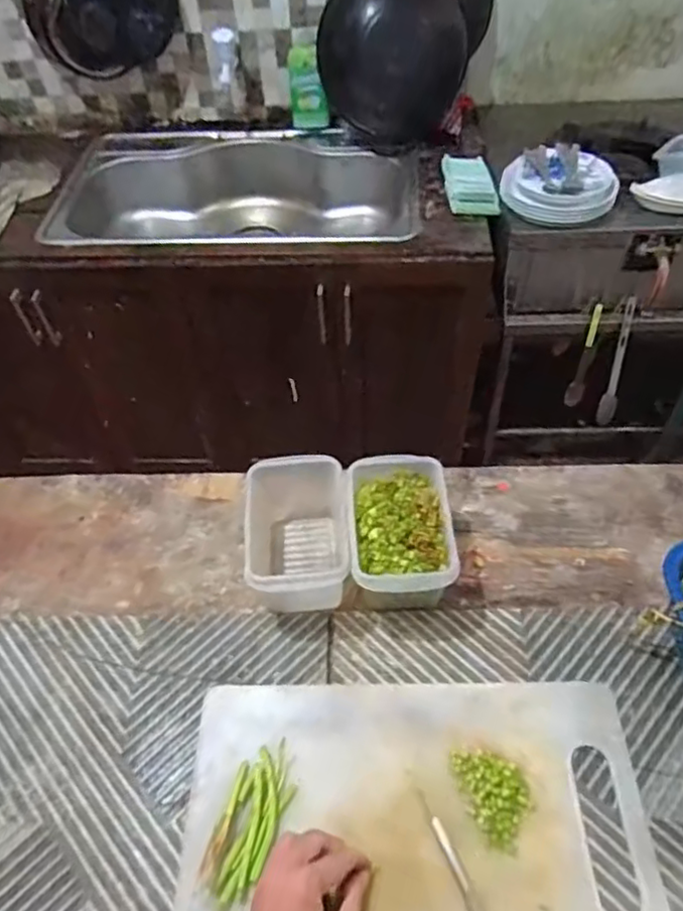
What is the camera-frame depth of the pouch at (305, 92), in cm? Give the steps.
Edge pixels: (301, 44), (311, 130)
True span across the view ≈ 21.1 cm
Span in the image = sqrt((311 - 301)^2 + (130 - 44)^2) = 87 px
Focal length ≈ 640 px
Depth = focal length * true span / span in the image = 640 * 21.1 / 87 = 155.2 cm
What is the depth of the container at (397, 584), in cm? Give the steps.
Edge pixels: (403, 454), (403, 608)
True span across the view ≈ 16.7 cm
Span in the image = 608 - 454 = 154 px
Depth = focal length * true span / span in the image = 640 * 16.7 / 154 = 69.4 cm
